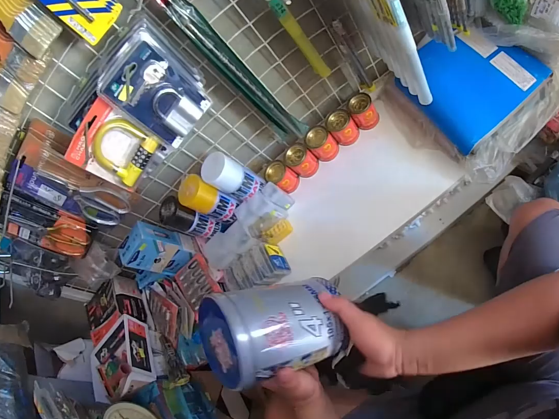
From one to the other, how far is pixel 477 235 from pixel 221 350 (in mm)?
784

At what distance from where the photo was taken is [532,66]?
1.421 ft

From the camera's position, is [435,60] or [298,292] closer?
[298,292]

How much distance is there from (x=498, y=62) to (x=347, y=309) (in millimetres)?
553

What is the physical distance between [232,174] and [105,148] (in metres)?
0.254

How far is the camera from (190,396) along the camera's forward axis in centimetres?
60.5

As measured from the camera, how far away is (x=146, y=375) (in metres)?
0.587

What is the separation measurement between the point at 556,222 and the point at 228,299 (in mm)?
423

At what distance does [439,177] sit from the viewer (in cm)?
56.1

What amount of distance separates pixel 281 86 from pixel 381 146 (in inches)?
9.85

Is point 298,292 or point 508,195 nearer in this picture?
point 298,292

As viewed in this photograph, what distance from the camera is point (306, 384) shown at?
36.5 cm

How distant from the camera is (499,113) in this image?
1.517 ft

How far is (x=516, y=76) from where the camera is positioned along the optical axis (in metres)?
0.452

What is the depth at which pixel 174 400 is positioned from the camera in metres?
0.590

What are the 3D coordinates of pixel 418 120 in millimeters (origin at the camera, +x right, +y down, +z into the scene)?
(281, -183, 589)

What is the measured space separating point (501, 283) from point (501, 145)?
271mm

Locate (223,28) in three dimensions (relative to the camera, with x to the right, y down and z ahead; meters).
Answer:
(-0.110, -0.303, 0.476)

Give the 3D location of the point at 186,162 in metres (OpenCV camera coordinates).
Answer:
(-0.205, -0.097, 0.666)

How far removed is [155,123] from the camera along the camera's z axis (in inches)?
15.59
